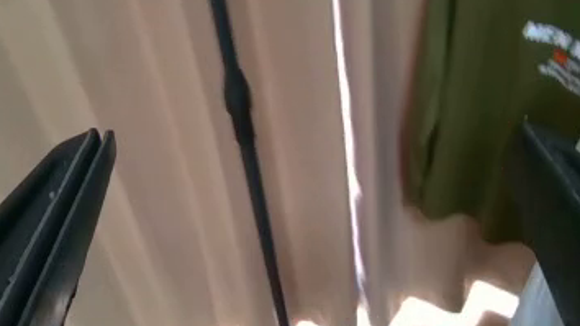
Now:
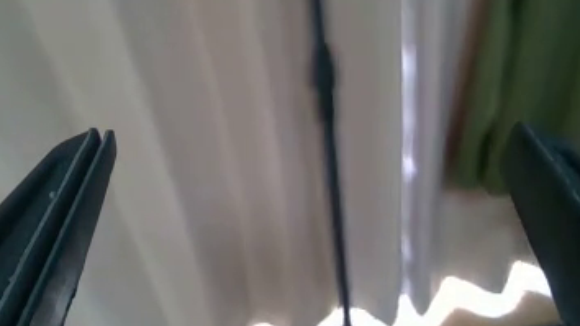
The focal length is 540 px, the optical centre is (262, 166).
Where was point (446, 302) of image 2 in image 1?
[406, 321]
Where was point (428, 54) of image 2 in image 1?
[361, 83]
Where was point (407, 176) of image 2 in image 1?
[354, 196]
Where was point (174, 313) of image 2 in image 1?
[140, 315]
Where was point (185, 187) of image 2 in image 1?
[142, 197]
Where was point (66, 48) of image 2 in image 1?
[27, 65]
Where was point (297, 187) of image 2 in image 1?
[250, 202]
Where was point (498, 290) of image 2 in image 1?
[457, 310]
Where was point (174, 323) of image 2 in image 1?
out of view
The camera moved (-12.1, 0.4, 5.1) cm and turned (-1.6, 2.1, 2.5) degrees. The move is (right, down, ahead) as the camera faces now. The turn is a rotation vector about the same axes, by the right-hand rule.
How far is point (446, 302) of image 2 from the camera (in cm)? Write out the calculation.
Same point in image 1: (406, 321)
Lens distortion: small
Corrected for the turn = (406, 321) rotated by (1.6, -2.1, -2.5) degrees = (390, 298)
Shift in x = 390 − 446 = -56 px
Pixels from centre = 390 − 262 = 128 px
Depth = (focal length × move right − pixels from centre × move ahead) ÷ shift = (540 × (-12.1) − 128 × 5.1) ÷ (-56) = (-6534 − 652.8) ÷ (-56) = -7186.8 ÷ (-56) = 128.3 cm
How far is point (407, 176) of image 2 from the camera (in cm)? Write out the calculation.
Same point in image 1: (354, 196)
Lens distortion: small
Corrected for the turn = (354, 196) rotated by (1.6, -2.1, -2.5) degrees = (335, 177)
Shift in x = 335 − 407 = -72 px
Pixels from centre = 335 − 262 = 73 px
Depth = (focal length × move right − pixels from centre × move ahead) ÷ shift = (540 × (-12.1) − 73 × 5.1) ÷ (-72) = (-6534 − 372.3) ÷ (-72) = -6906.3 ÷ (-72) = 95.9 cm
